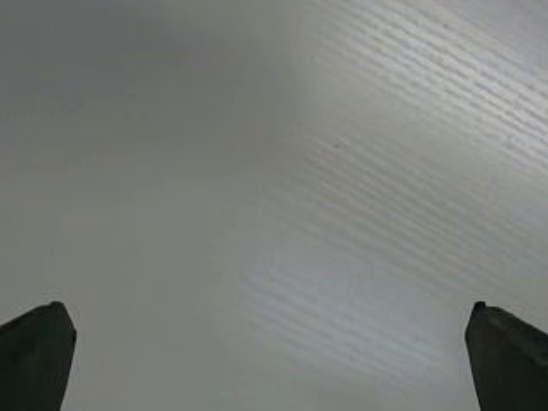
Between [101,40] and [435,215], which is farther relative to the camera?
[435,215]

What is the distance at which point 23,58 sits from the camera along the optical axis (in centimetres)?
22.8

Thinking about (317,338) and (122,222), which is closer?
(122,222)

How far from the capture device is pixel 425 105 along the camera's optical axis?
0.803ft

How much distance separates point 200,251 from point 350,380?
0.089m

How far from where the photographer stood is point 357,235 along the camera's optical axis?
0.864 feet

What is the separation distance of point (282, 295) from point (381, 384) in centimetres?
6.5

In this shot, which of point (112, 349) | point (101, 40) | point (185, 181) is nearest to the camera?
point (101, 40)

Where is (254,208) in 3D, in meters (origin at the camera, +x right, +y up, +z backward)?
(-0.007, -0.001, -0.256)

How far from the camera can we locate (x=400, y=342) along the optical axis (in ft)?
0.937

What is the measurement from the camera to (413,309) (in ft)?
0.916

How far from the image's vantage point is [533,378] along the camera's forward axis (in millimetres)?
105

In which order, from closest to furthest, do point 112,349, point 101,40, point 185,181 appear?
1. point 101,40
2. point 185,181
3. point 112,349

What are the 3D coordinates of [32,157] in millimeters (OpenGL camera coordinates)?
(-84, 17, -242)

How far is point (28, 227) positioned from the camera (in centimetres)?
25.2

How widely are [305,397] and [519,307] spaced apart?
99 mm

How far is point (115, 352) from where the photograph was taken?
0.276 m

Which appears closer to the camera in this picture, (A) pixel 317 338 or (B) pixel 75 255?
(B) pixel 75 255

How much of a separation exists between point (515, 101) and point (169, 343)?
0.163 meters

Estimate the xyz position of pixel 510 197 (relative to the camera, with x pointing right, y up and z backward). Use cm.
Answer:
(9.2, 0.3, -26.2)

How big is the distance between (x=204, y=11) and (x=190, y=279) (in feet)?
0.330

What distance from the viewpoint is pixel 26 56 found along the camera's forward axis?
22.8 cm

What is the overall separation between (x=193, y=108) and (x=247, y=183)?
0.111 feet
